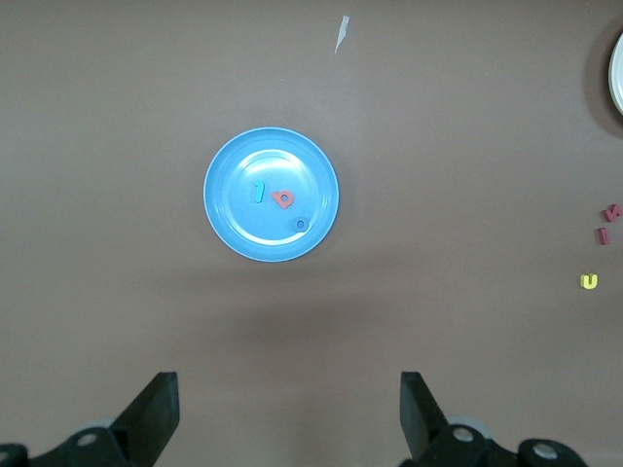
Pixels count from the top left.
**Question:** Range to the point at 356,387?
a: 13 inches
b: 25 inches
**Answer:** b: 25 inches

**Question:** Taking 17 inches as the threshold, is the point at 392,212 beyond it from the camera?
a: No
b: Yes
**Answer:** b: Yes

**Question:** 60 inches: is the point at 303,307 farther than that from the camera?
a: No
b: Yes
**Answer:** a: No

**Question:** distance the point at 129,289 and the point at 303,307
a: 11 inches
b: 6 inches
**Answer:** a: 11 inches

